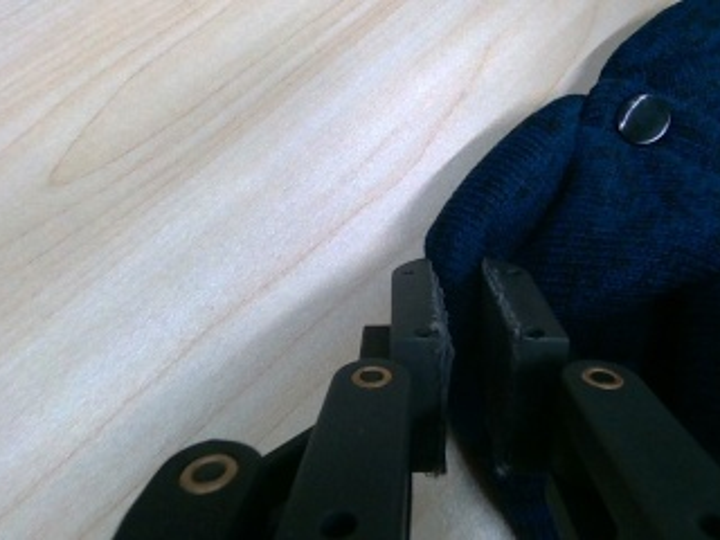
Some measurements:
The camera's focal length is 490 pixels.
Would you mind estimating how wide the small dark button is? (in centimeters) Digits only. 1.2
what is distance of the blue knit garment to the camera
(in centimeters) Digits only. 9.6
